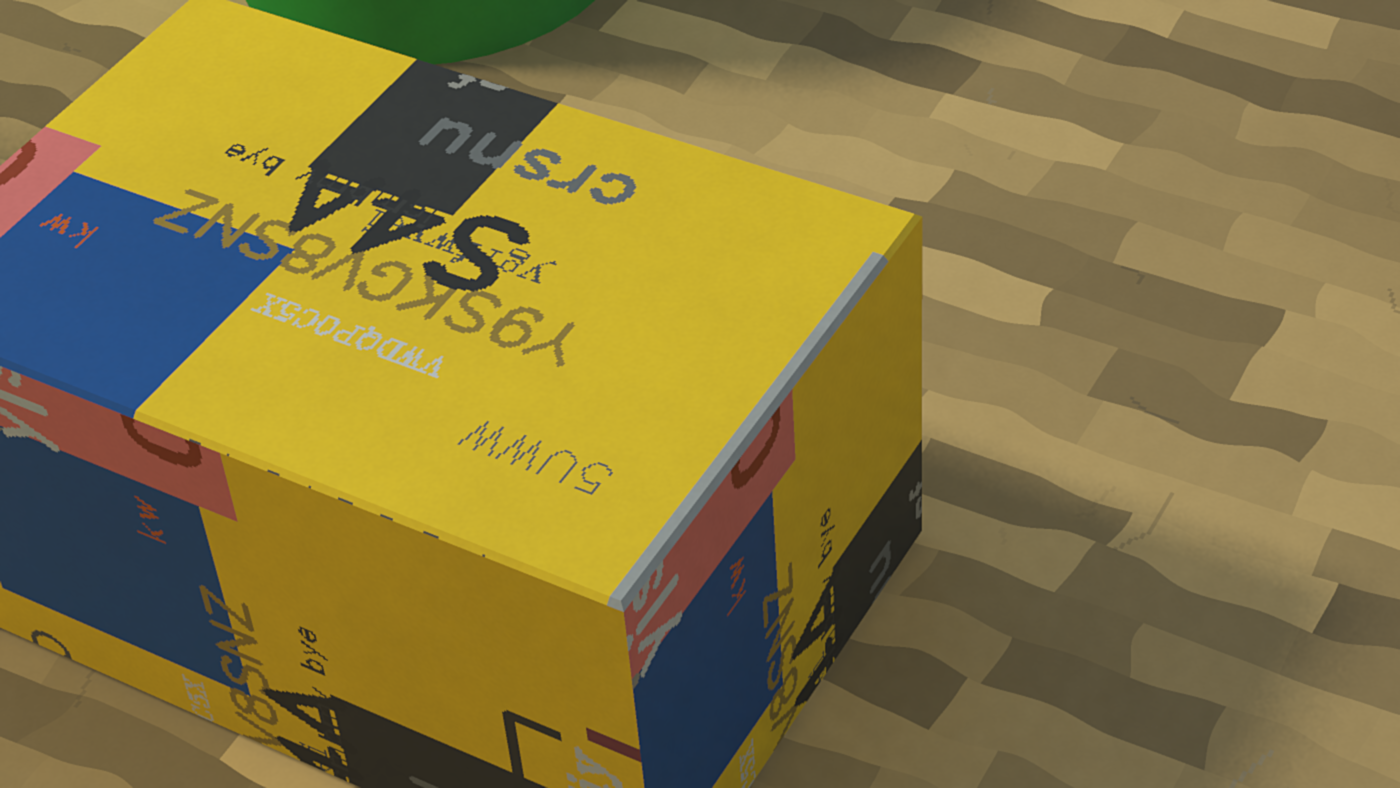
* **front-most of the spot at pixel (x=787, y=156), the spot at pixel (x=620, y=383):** spot at pixel (x=620, y=383)
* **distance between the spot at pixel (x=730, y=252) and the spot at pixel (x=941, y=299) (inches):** 3.7
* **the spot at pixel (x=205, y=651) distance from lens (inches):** 14.7
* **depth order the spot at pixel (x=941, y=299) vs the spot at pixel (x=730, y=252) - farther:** spot at pixel (x=941, y=299)
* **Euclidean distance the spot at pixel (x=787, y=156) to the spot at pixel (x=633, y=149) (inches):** 4.1
